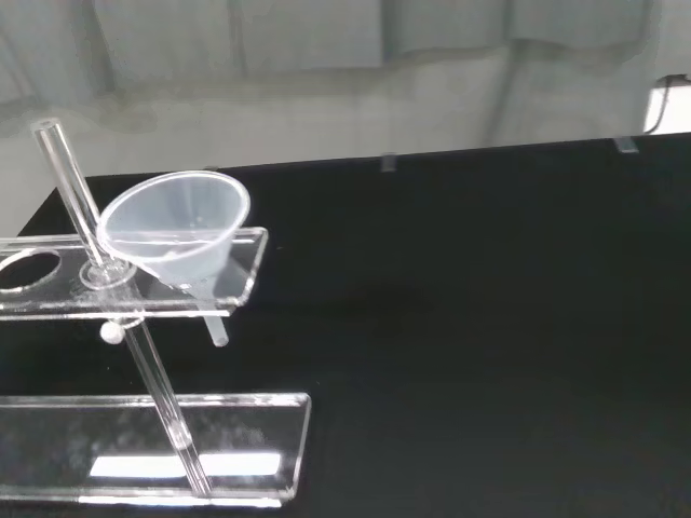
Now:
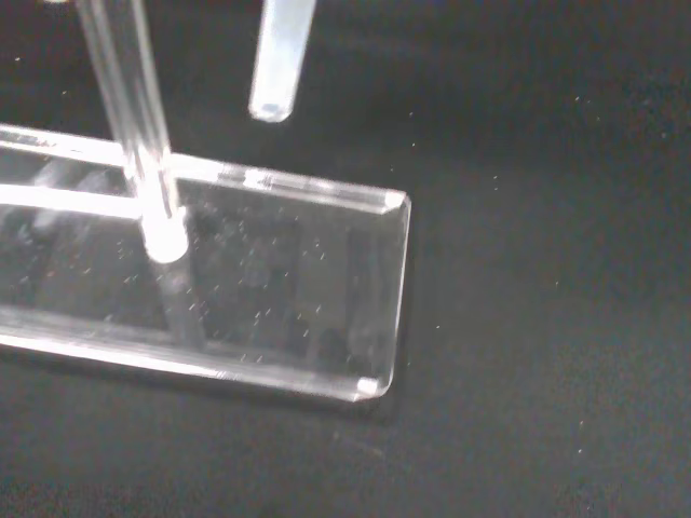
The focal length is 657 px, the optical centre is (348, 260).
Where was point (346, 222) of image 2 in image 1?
[275, 412]
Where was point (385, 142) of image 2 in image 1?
[303, 364]
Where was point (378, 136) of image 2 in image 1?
[299, 361]
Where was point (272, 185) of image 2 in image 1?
[237, 397]
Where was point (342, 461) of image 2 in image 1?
out of view
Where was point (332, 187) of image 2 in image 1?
[270, 393]
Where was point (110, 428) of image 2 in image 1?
out of view
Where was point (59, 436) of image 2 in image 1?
out of view
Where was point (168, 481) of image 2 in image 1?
out of view
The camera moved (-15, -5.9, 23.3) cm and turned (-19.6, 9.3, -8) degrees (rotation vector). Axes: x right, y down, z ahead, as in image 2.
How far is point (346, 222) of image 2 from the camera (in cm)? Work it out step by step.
Match in image 1: (275, 412)
Lens distortion: small
With the camera's turn undone = (275, 412) rotated by (19.6, -9.3, 8) degrees = (160, 166)
Shift in x = 160 - 346 = -186 px
Pixels from centre = 160 - 348 = -188 px
Depth = (focal length · move right - pixels from centre · move ahead) / shift = (657 · (-15) - (-188) · 23.3) / (-186) = (-9855 - (-4380.4)) / (-186) = -5474.6 / (-186) = 29.4 cm
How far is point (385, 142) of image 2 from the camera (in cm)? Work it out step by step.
Match in image 1: (303, 364)
Lens distortion: small
With the camera's turn undone = (303, 364) rotated by (19.6, -9.3, 8) degrees = (194, 122)
Shift in x = 194 - 385 = -191 px
Pixels from centre = 194 - 348 = -154 px
Depth = (focal length · move right - pixels from centre · move ahead) / shift = (657 · (-15) - (-154) · 23.3) / (-191) = (-9855 - (-3588.2)) / (-191) = -6266.8 / (-191) = 32.8 cm
